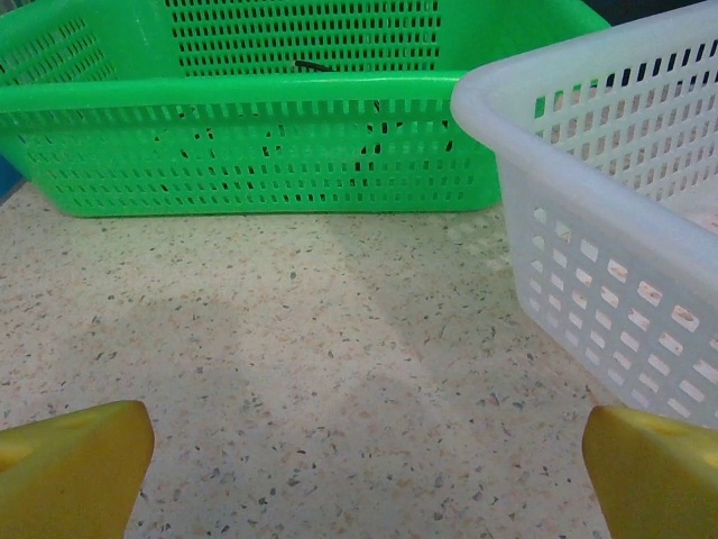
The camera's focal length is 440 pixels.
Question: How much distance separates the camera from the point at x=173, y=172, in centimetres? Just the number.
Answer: 24.2

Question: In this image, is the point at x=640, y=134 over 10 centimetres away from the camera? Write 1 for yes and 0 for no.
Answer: 1

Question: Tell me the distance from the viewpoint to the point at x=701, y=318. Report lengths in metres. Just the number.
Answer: 0.108

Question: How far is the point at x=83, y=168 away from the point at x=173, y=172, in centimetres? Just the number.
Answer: 5.0

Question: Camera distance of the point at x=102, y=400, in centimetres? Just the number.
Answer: 18.9

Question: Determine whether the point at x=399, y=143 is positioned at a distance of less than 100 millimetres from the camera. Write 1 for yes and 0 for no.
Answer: 0

